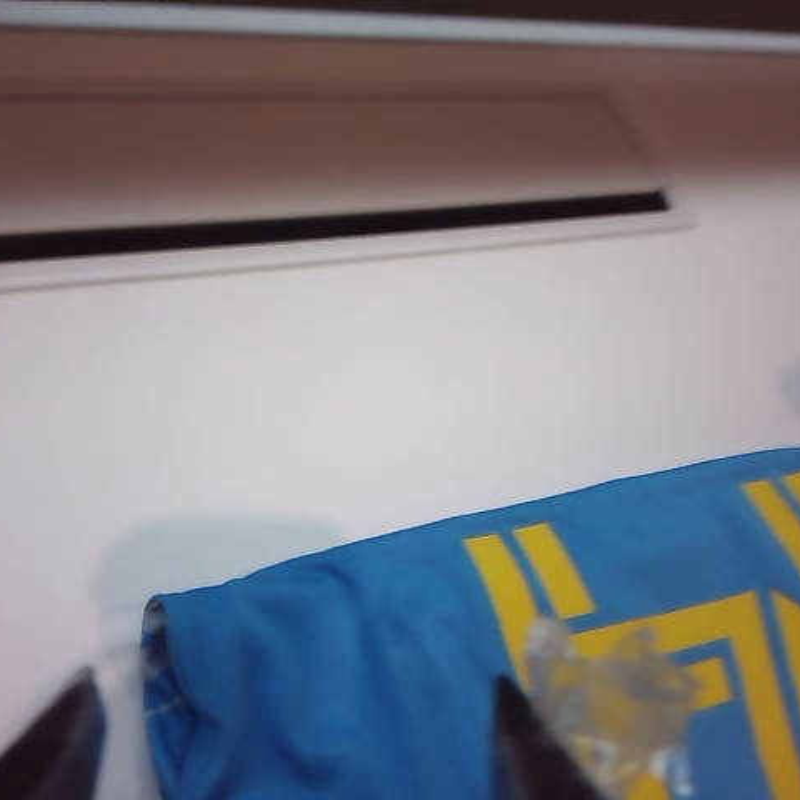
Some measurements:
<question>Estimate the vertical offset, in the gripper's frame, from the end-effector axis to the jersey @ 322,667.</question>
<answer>Down 115 millimetres</answer>
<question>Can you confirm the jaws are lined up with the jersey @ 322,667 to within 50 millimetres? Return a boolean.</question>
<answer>False</answer>
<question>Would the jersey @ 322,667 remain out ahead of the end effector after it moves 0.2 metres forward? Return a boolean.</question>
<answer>False</answer>
